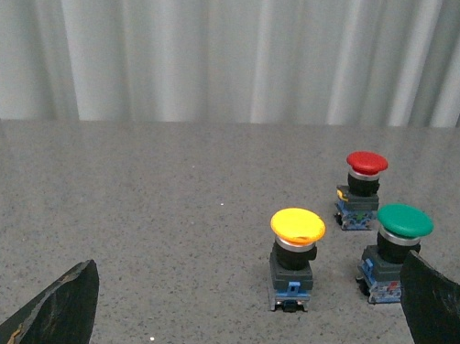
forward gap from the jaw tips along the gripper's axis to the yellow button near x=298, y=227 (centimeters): 13
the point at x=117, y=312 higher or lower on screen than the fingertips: lower
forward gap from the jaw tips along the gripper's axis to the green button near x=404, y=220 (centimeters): 14
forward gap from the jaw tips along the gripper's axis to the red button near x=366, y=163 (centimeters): 24
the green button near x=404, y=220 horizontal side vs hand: right
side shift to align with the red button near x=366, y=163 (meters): right by 0.14
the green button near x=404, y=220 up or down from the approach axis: down
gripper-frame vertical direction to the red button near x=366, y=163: down
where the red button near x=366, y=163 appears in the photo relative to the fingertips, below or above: above
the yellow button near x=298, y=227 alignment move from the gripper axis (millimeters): right by 53 and down by 80
